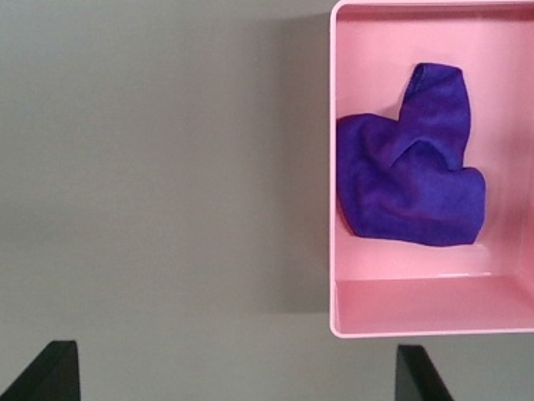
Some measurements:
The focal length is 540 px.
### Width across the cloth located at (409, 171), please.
It's about 13.1 cm across.

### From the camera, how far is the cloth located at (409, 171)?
55.3 cm.

